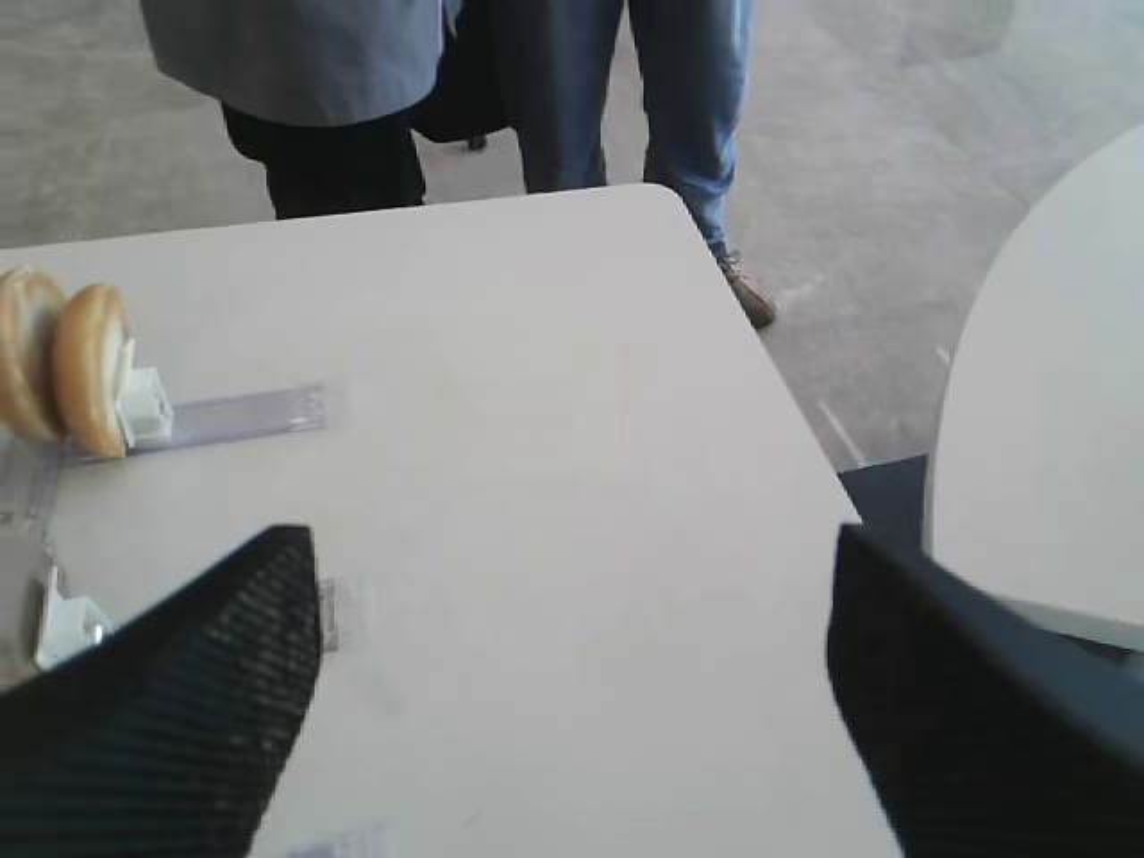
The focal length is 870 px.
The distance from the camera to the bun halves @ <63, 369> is 0.45 meters.
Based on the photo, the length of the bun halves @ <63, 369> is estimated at 0.09 meters.
